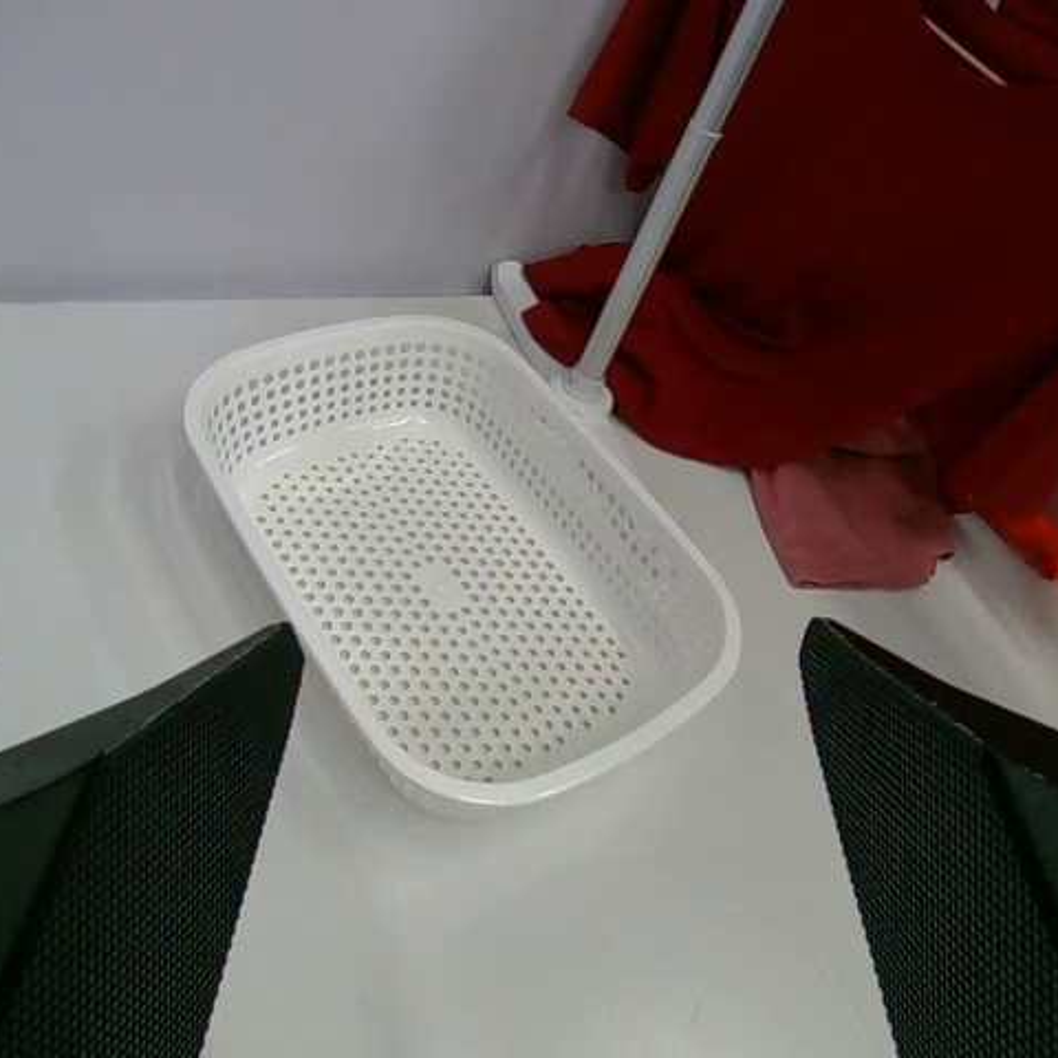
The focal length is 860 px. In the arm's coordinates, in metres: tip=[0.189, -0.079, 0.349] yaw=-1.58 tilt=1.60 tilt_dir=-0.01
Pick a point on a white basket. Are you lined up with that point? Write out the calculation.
White basket: pixel (512, 618)
Where the gripper would land if it went straight down: (389, 1048)
Offset right in the image ≈ 0.052 m
Offset up in the image ≈ 0.257 m
Image right, in the arm's axes = (cos(yaw), sin(yaw)) = (cos(-1.58), sin(-1.58)) = (-0.009, -1.000)
Image up, in the arm's axes = (-sin(yaw), cos(yaw)) = (1.000, -0.009)
Move = offset right * image right + offset up * image up = 0.052 * (-0.009, -1.000) + 0.257 * (1.000, -0.009) = (0.257, -0.054) m
New position = tip + move = (0.189, -0.079) + (0.257, -0.054) = (0.446, -0.133) m
Length of the move = sqrt(0.257^2 + (-0.054)^2) = 0.263 m
Lined up (within 0.02 m)? 0.263 >= 0.02, so no
